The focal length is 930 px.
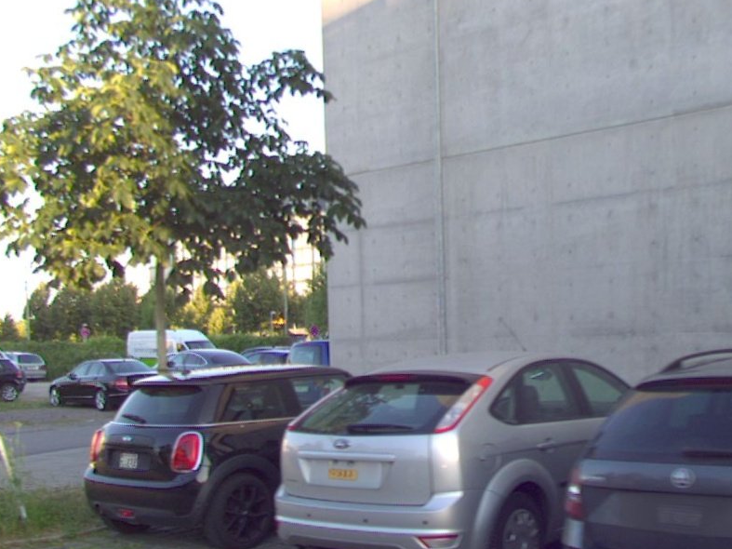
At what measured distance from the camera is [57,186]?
9.34 meters

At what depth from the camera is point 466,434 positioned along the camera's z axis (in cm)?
544

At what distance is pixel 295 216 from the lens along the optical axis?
10.8m

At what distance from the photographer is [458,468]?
5.33 metres

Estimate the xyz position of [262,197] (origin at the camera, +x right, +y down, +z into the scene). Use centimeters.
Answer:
(-108, -79, 1029)

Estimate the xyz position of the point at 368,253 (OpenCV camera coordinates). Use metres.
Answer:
(0.09, -0.32, 15.29)

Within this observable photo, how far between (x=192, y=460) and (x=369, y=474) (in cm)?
228

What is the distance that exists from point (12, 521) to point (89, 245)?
255cm

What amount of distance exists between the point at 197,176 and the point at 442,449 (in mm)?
4596

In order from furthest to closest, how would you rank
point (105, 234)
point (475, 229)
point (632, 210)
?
1. point (475, 229)
2. point (632, 210)
3. point (105, 234)

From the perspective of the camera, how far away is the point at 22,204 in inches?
371

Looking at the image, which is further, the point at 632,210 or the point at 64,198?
the point at 632,210

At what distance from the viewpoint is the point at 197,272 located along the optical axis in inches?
368

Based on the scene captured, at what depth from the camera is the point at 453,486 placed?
535 centimetres

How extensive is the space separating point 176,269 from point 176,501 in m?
2.65

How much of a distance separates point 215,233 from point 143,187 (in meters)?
0.86

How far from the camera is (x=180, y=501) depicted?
7.25 metres

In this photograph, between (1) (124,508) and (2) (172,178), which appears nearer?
(1) (124,508)

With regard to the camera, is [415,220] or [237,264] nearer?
[237,264]

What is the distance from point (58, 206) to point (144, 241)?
1043 mm

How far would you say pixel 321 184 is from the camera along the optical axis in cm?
1037

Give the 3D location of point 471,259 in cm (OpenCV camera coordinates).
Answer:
(159, -21, 1388)

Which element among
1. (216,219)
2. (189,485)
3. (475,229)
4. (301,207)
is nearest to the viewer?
(189,485)
